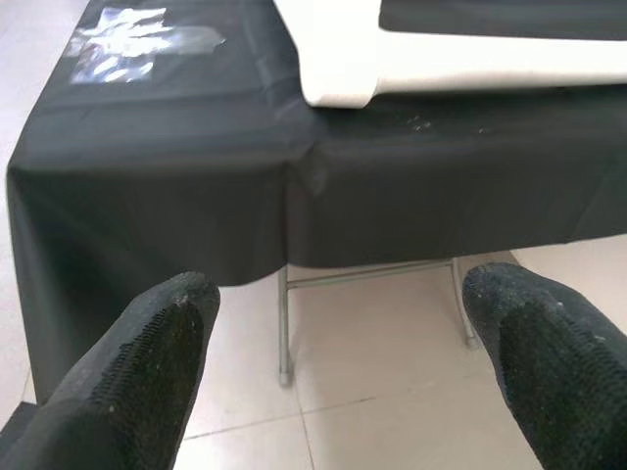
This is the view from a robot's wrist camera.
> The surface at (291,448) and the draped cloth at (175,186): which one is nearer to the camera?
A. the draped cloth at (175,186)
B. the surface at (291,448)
A.
